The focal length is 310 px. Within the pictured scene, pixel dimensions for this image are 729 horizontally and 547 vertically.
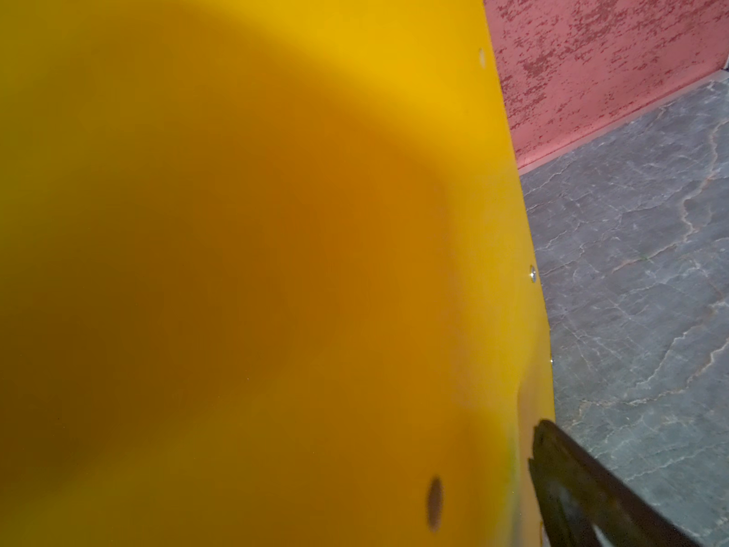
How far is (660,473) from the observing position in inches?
8.47

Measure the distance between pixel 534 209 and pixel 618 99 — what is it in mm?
193

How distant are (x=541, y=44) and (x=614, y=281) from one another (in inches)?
10.68

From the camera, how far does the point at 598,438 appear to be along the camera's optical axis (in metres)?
0.242

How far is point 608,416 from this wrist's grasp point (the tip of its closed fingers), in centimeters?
25.6

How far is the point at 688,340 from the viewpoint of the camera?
0.803 ft

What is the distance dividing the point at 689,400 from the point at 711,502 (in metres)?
0.061

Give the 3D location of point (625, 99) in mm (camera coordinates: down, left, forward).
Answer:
(-225, -361, 403)

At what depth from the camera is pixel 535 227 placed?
0.376 meters

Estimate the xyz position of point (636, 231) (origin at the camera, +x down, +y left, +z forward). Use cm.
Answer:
(-4.2, -28.7, 31.0)

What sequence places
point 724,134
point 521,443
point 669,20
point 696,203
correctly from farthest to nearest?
point 669,20 → point 724,134 → point 696,203 → point 521,443

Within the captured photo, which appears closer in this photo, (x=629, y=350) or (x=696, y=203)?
(x=629, y=350)

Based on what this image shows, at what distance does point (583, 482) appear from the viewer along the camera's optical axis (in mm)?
71

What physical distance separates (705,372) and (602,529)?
0.887 ft

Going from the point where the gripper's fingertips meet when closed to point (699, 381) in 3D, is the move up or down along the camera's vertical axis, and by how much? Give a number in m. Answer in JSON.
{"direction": "down", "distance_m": 0.030}

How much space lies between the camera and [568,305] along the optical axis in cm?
30.7

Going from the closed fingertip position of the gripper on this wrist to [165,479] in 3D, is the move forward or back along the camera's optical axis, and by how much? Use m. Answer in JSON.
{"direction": "back", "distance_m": 0.062}

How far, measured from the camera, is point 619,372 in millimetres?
258

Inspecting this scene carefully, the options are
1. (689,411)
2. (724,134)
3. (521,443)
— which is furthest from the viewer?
(724,134)

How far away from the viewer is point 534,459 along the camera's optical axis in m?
0.092

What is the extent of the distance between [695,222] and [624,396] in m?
0.184

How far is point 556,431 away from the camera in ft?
0.277

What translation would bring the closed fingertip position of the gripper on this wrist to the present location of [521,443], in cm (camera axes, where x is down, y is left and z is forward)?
(0.7, -5.2, 1.1)

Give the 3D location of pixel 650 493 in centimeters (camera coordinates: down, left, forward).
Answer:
(14.6, -20.3, 21.3)

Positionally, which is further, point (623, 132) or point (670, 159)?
point (623, 132)

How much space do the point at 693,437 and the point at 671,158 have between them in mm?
283

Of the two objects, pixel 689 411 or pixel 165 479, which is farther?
pixel 689 411
